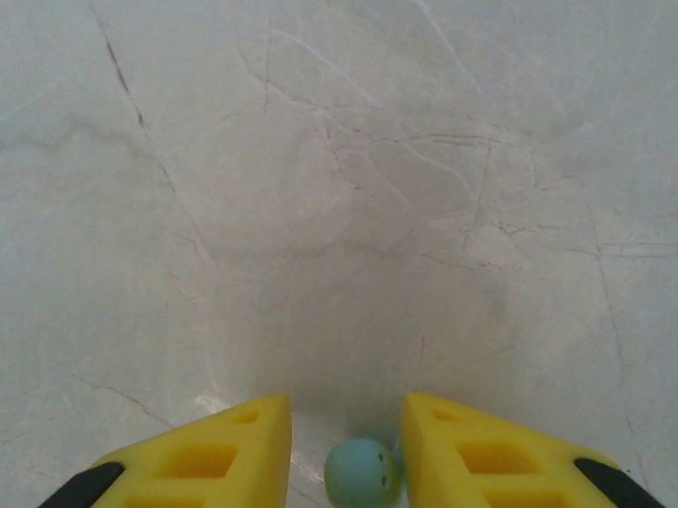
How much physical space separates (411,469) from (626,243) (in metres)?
0.06

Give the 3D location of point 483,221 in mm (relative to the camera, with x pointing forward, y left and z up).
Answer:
(84, -28, 6)

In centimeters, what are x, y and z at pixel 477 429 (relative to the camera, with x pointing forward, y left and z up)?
(7.3, -2.3, -3.0)

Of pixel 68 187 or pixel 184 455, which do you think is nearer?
pixel 184 455

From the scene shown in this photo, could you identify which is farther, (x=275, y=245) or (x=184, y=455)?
(x=275, y=245)

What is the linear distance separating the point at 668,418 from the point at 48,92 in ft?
0.48

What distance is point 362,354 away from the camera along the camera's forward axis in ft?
0.31

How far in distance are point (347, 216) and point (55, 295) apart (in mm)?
72

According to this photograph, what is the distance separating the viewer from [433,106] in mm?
81

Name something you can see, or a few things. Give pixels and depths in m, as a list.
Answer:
- earbud [362, 476]: 0.089 m

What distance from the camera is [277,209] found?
0.292ft

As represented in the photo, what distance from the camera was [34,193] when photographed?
0.10m

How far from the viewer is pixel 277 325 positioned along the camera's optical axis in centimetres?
9.5

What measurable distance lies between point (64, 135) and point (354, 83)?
63mm

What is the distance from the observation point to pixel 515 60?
7.8cm

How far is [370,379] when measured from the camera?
9.5 centimetres

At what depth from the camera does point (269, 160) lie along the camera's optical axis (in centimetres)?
8.7
